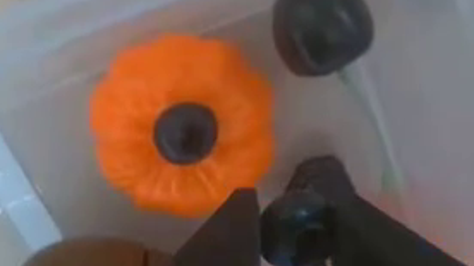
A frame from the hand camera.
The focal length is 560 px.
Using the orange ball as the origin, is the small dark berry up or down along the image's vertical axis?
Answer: down
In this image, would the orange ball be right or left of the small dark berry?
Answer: left
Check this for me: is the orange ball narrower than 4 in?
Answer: yes
